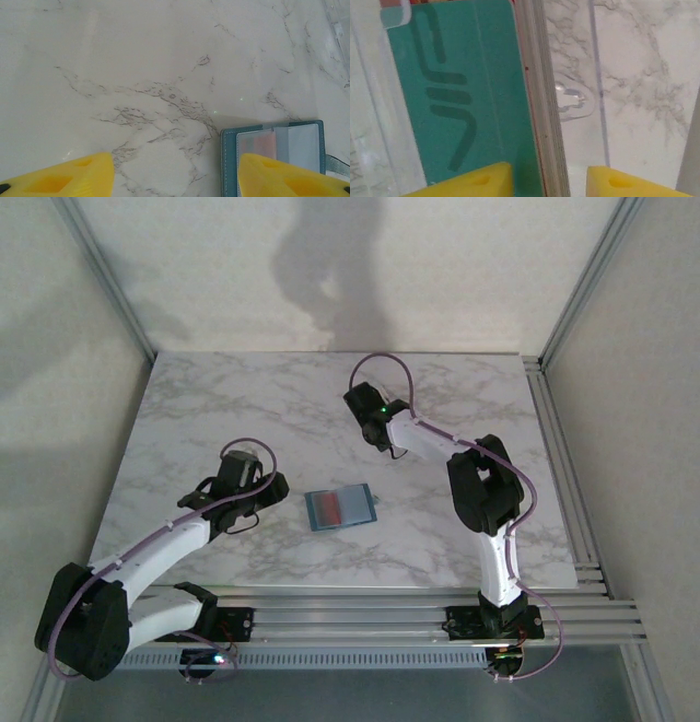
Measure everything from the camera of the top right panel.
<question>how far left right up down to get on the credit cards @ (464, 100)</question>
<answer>2.3 cm left / 2.3 cm up</answer>
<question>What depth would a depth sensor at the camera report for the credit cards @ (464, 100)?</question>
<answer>approximately 8.9 cm</answer>
